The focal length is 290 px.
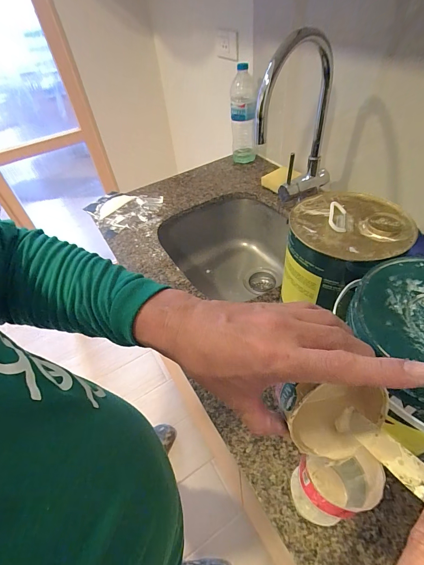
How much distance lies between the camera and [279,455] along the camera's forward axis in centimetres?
40.8

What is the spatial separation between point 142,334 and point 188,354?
4.5cm

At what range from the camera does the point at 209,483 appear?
1.165 metres

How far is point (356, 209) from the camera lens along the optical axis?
44.7 centimetres

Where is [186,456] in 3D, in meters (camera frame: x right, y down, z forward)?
(-0.106, 0.728, 1.233)

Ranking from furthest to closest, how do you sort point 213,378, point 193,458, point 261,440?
point 193,458 → point 261,440 → point 213,378

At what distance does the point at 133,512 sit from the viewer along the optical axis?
0.246 m

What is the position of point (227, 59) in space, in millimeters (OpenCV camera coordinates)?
(50, -723, 955)

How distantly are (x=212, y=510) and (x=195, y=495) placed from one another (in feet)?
0.265

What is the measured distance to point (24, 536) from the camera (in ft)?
0.566

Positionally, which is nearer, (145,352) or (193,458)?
(193,458)

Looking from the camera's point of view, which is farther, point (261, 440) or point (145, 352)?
point (145, 352)

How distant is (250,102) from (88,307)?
875 mm

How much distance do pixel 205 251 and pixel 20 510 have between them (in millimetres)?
877

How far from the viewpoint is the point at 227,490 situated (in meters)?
1.136

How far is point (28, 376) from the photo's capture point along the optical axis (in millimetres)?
221

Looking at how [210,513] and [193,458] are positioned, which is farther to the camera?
[193,458]

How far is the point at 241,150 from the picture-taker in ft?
3.281

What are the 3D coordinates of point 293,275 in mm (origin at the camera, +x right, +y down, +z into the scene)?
(125, -10, 452)

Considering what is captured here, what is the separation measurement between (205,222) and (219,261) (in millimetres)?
147

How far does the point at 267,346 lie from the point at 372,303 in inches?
6.46

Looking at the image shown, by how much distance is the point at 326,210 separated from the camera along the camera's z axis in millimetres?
445

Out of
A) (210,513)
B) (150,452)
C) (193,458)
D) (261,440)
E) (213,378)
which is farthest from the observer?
(193,458)
